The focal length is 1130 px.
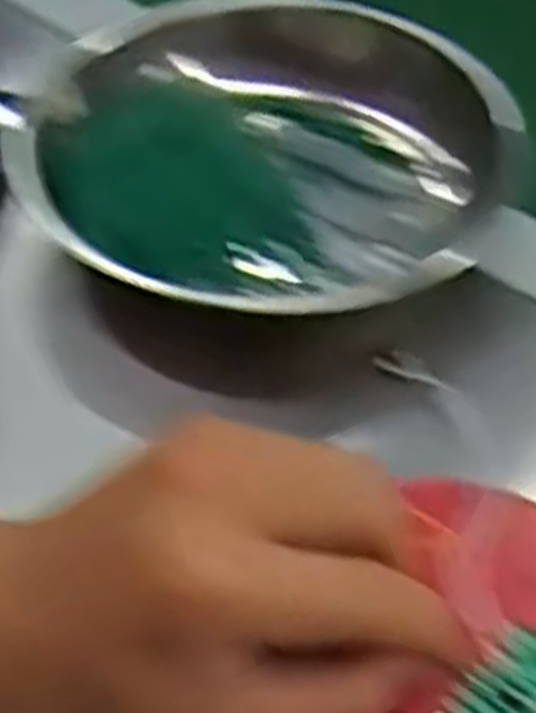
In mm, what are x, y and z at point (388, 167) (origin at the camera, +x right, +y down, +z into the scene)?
(53, -81, 497)

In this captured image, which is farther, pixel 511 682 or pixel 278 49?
pixel 278 49

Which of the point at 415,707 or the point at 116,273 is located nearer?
the point at 415,707

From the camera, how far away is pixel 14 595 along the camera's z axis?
28.3cm

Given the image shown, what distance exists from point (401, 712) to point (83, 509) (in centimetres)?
9.8

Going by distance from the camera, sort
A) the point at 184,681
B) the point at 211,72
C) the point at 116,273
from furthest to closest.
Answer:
the point at 211,72, the point at 116,273, the point at 184,681

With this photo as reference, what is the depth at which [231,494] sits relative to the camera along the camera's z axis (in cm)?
26.1

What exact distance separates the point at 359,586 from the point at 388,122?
28.7 centimetres

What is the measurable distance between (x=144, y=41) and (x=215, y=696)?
0.310 meters

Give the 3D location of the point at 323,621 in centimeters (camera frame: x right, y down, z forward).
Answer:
(1.3, 6.5, 26.9)

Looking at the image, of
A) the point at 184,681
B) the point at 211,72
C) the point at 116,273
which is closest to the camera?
the point at 184,681

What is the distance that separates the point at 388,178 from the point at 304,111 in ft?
0.171

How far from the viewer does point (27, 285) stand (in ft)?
1.438

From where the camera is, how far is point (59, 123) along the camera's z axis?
48.8 cm

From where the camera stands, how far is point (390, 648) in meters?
0.280

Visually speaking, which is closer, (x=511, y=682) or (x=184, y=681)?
(x=184, y=681)

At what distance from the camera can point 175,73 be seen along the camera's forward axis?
0.491 m

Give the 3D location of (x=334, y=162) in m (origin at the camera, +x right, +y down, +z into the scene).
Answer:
(0.029, -0.082, 0.494)

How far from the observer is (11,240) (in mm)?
446

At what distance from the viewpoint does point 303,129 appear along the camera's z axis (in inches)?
19.87

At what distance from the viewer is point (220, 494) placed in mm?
259

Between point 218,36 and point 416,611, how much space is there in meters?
0.301

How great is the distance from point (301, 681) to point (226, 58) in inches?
12.19
